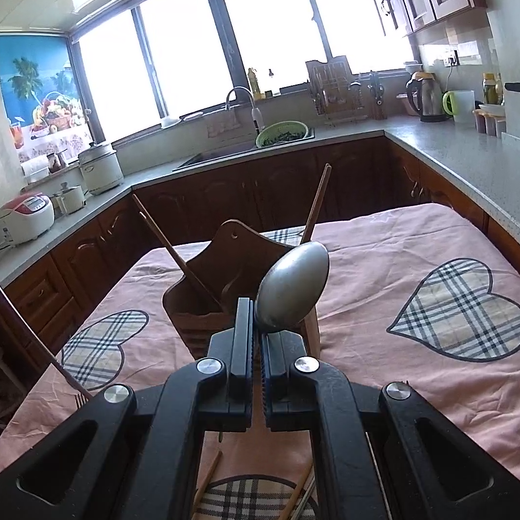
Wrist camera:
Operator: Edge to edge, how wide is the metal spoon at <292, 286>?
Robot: 2.0 centimeters
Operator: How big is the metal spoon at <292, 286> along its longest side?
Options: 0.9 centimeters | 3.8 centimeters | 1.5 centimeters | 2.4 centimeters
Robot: 3.8 centimeters
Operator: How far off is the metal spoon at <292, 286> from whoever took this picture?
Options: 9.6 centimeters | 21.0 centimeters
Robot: 9.6 centimeters
